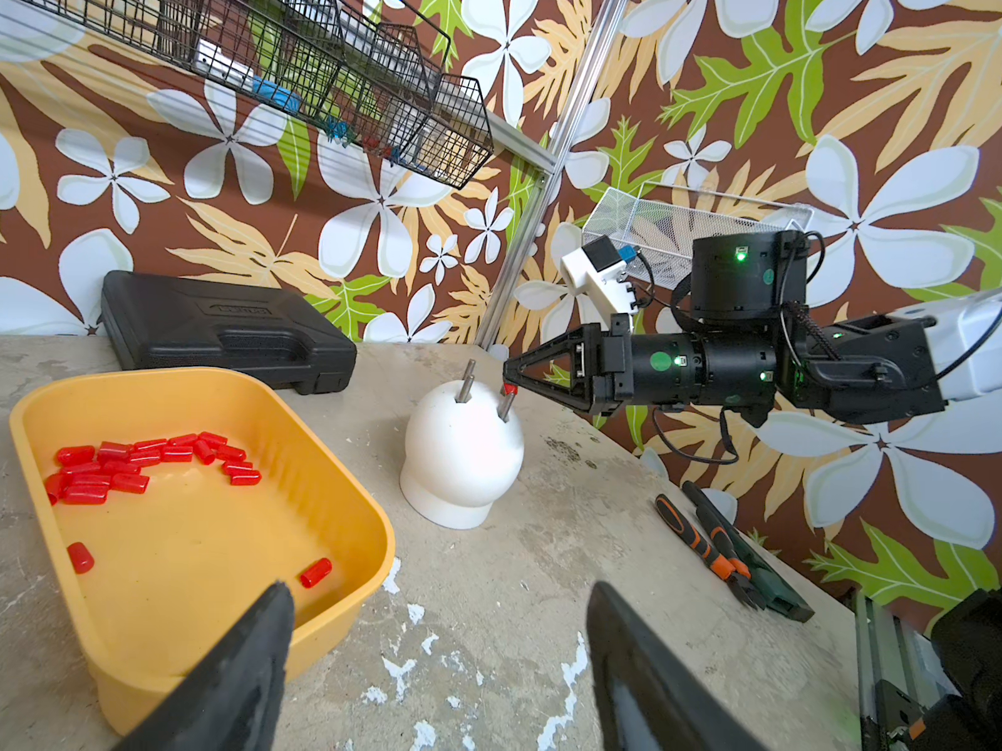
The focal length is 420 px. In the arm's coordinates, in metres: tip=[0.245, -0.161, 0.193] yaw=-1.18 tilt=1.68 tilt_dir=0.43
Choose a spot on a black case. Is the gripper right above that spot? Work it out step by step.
Black case: pixel (258, 332)
Going straight down, the gripper lands: below the image
Offset right in the image: about -0.179 m
Offset up in the image: about 0.383 m
Image right, in the arm's axes = (cos(yaw), sin(yaw)) = (cos(-1.18), sin(-1.18)) = (0.381, -0.925)
Image up, in the arm's axes = (-sin(yaw), cos(yaw)) = (0.925, 0.381)
Move = offset right * image right + offset up * image up = -0.179 * (0.381, -0.925) + 0.383 * (0.925, 0.381) = (0.286, 0.311) m
Target = tip + move = (0.245, -0.161) + (0.286, 0.311) = (0.531, 0.150) m
Length of the move = sqrt(0.286^2 + 0.311^2) = 0.423 m
Lined up (within 0.02 m)? 0.423 >= 0.02, so no
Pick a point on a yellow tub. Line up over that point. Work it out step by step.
Yellow tub: pixel (192, 546)
Going straight down, the gripper lands: below the image
Offset right in the image: about -0.121 m
Offset up in the image: about 0.161 m
Image right, in the arm's axes = (cos(yaw), sin(yaw)) = (cos(-1.18), sin(-1.18)) = (0.381, -0.925)
Image up, in the arm's axes = (-sin(yaw), cos(yaw)) = (0.925, 0.381)
Move = offset right * image right + offset up * image up = -0.121 * (0.381, -0.925) + 0.161 * (0.925, 0.381) = (0.103, 0.173) m
Target = tip + move = (0.245, -0.161) + (0.103, 0.173) = (0.348, 0.012) m
Length of the move = sqrt(0.103^2 + 0.173^2) = 0.201 m
Lined up already (within 0.02 m)? 0.201 >= 0.02, so no
